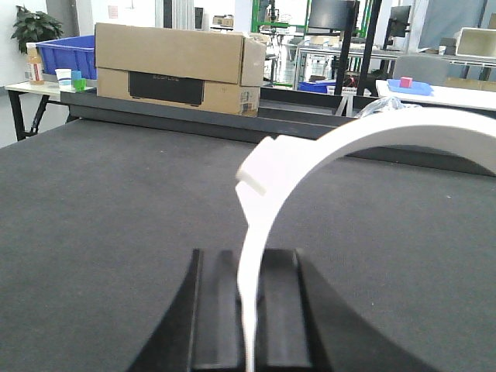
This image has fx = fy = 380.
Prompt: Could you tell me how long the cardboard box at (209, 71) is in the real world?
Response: 0.51 m.

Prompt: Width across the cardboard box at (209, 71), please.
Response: 0.21 m.

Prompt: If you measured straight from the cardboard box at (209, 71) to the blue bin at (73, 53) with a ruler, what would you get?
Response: 1.03 m.

